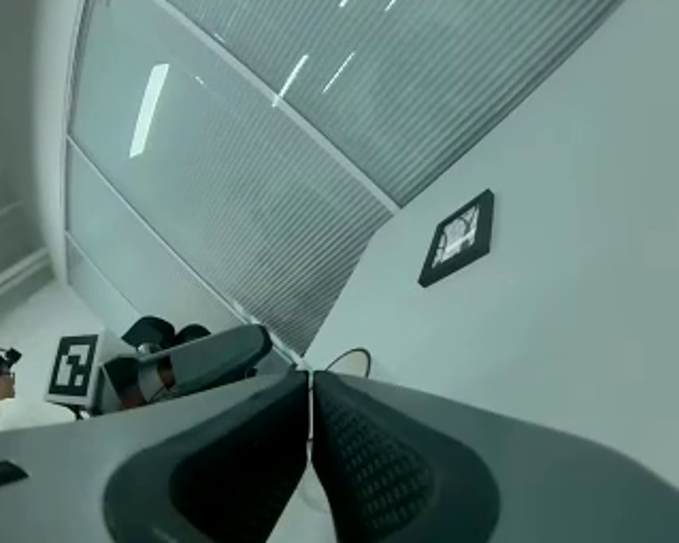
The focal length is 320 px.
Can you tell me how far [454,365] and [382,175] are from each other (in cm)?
79.7

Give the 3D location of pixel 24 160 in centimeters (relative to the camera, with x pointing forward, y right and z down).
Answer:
(188.3, -266.4, -82.8)

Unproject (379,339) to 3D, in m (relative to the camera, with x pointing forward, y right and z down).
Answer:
(0.481, 0.060, 0.101)

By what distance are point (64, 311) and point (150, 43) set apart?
3.224 meters

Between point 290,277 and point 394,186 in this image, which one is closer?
point 394,186

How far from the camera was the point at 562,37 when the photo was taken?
0.593 meters

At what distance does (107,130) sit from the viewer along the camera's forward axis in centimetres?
134.6

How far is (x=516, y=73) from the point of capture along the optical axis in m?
0.689

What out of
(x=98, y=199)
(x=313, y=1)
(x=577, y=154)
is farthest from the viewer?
(x=98, y=199)

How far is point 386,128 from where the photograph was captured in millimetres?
902

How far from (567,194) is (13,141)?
350.7 cm

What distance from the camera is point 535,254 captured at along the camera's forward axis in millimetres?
315

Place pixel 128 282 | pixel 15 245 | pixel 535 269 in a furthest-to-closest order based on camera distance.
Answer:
pixel 15 245 > pixel 128 282 > pixel 535 269

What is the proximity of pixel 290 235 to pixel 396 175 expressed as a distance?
526 millimetres

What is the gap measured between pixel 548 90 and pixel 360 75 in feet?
1.666

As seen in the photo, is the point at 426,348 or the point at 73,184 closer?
the point at 426,348

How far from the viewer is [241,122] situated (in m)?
1.056

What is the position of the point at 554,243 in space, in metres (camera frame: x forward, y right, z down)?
(0.298, 0.217, -0.021)

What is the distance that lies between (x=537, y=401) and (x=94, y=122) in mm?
2065

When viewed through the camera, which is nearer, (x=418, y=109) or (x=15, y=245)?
(x=418, y=109)

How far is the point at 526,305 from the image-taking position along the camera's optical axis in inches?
11.05

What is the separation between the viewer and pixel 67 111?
134.7 cm

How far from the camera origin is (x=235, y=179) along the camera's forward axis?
48.58 inches
